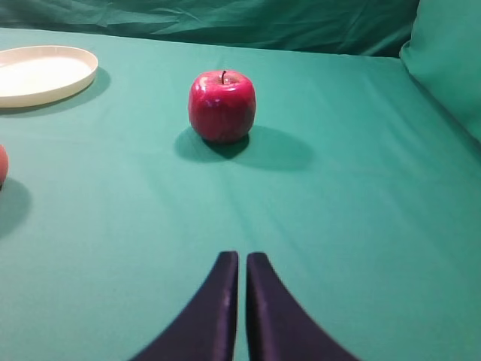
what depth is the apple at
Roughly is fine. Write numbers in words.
Thirty-eight centimetres
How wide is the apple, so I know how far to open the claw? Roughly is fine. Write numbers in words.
Seven centimetres
